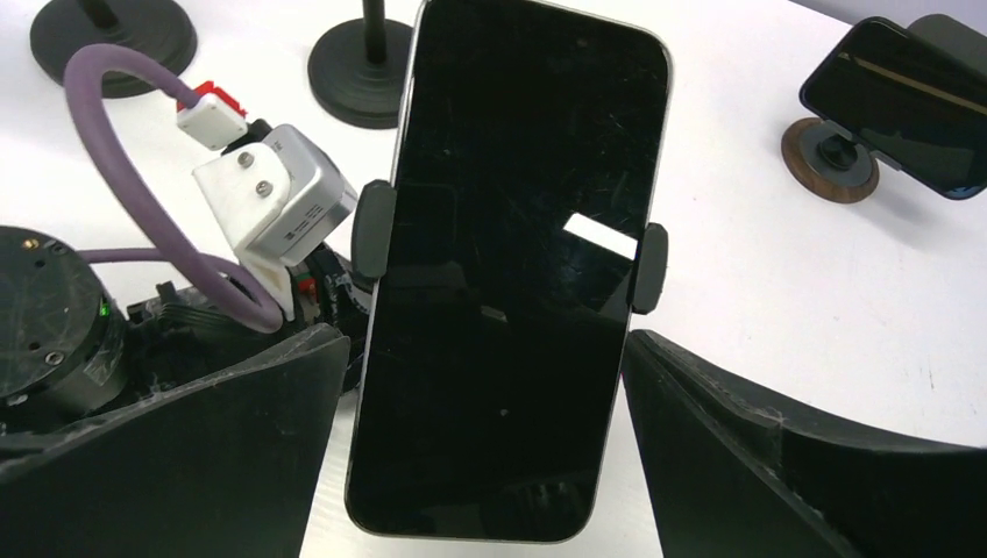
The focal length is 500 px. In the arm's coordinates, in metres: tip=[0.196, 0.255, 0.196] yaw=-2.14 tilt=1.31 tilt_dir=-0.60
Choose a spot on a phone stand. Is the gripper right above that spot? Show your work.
Phone stand: at (146, 26)
Going straight down, the gripper lands at: (481, 338)
Offset right in the image ≈ -0.255 m
Offset up in the image ≈ 0.301 m
Image right, in the arm's axes = (cos(yaw), sin(yaw)) = (cos(-2.14), sin(-2.14)) = (-0.539, -0.842)
Image up, in the arm's axes = (-sin(yaw), cos(yaw)) = (0.842, -0.539)
Move = offset right · image right + offset up · image up = -0.255 · (-0.539, -0.842) + 0.301 · (0.842, -0.539) = (0.391, 0.052) m
Goal = tip + move = (0.196, 0.255) + (0.391, 0.052) = (0.587, 0.307) m
Distance to move = √(0.391² + 0.052²) = 0.394 m
Lined up (within 0.02 m)? 0.394 ≥ 0.02, so no
